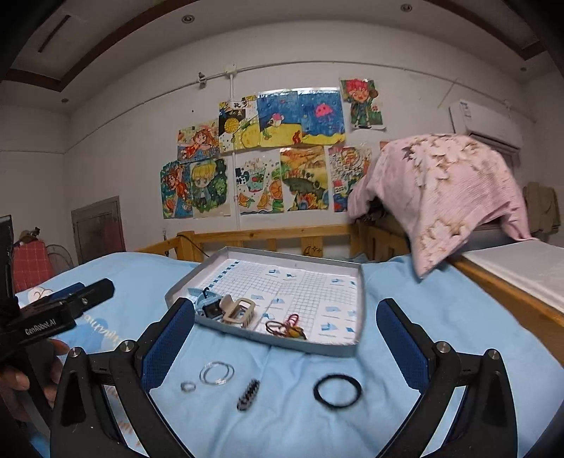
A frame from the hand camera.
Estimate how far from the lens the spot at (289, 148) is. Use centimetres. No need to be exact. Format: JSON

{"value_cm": 116}

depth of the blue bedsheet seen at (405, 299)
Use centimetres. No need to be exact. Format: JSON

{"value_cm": 32}

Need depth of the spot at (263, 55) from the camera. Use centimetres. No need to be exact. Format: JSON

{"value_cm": 105}

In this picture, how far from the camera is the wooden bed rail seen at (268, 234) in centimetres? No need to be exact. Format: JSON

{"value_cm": 121}

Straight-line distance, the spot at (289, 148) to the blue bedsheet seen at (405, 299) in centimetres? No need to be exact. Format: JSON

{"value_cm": 105}

